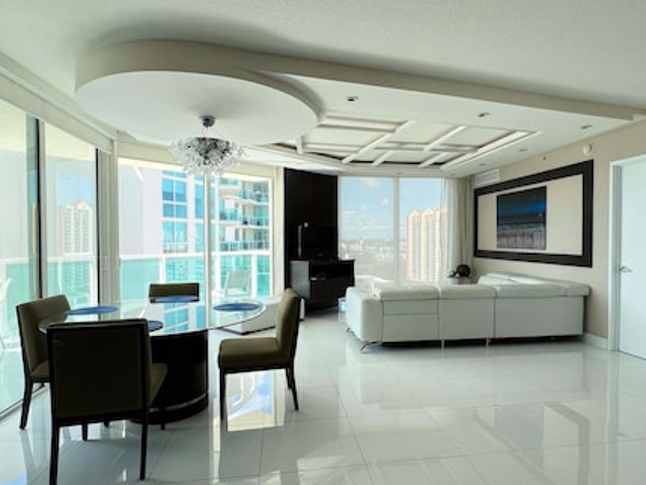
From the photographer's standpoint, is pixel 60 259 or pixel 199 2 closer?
pixel 199 2

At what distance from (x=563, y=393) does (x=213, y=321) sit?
299 centimetres

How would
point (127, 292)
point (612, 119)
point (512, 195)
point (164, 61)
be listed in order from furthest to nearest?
point (512, 195) > point (127, 292) > point (612, 119) > point (164, 61)

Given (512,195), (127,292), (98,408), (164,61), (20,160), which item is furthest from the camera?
(512,195)

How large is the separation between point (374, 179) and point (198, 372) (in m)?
5.69

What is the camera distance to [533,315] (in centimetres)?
476

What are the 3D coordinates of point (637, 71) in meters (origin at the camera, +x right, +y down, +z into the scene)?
(2.61, -1.41, 3.15)

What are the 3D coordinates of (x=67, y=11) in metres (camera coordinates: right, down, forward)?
(-1.53, -1.39, 2.42)

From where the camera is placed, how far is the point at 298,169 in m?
7.15

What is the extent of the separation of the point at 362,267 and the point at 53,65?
5832 millimetres

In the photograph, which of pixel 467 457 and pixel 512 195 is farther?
pixel 512 195

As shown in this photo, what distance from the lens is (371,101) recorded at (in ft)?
11.7

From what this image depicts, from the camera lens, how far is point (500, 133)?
5.09 m

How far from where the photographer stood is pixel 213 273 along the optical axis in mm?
5984

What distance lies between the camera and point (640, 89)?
11.6 ft

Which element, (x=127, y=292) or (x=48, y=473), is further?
(x=127, y=292)

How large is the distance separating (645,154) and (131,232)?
6.32 metres

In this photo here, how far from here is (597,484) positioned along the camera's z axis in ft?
6.67

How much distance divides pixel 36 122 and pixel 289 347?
9.99ft

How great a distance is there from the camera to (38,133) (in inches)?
142

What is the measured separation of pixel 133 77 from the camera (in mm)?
2835

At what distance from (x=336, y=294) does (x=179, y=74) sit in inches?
191

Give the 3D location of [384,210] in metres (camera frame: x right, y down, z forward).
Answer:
(1.27, -0.65, 7.85)
